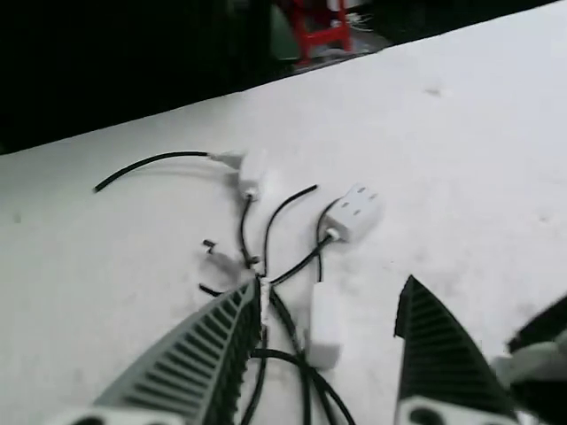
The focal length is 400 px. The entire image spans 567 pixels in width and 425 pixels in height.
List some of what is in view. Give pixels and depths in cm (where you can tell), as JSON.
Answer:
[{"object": "white block", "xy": [326, 324], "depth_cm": 25.0}, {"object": "black cords", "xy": [267, 229]}, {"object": "outlet socket", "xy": [353, 211], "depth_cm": 32.8}]

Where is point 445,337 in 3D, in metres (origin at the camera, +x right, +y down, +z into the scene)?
(0.039, 0.030, 0.098)

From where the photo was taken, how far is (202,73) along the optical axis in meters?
0.47

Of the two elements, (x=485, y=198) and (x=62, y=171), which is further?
(x=62, y=171)

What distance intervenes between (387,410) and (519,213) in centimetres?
20.1

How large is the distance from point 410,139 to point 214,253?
0.23 metres

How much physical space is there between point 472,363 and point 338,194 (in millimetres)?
286

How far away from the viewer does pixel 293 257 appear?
1.069 ft

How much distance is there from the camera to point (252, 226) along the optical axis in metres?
0.35

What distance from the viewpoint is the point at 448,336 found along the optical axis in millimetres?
98

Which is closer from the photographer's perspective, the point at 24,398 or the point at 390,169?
the point at 24,398

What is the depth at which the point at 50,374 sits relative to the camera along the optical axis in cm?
27.5

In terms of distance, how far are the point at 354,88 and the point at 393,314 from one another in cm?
30.4

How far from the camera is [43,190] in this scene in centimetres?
41.4

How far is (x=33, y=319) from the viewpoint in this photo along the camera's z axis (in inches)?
12.12

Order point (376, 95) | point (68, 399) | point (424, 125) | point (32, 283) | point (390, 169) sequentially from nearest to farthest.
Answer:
point (68, 399)
point (32, 283)
point (390, 169)
point (424, 125)
point (376, 95)

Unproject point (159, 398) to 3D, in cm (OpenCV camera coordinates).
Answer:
(-2.4, 3.6, 7.9)

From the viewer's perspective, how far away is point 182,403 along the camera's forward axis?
0.08 meters
